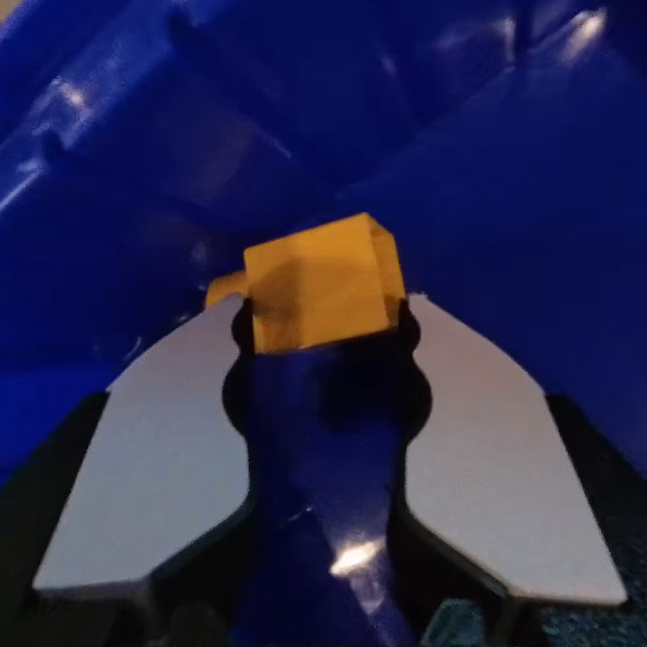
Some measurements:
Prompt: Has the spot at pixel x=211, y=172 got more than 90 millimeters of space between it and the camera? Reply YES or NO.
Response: YES

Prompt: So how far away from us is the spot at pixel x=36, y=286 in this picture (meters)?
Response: 0.128

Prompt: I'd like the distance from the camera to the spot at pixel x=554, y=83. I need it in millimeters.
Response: 149

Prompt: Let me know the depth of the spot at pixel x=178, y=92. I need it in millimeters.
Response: 96

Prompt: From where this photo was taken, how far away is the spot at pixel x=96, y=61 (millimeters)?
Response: 89

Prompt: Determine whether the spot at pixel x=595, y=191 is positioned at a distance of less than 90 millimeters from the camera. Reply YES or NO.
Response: NO

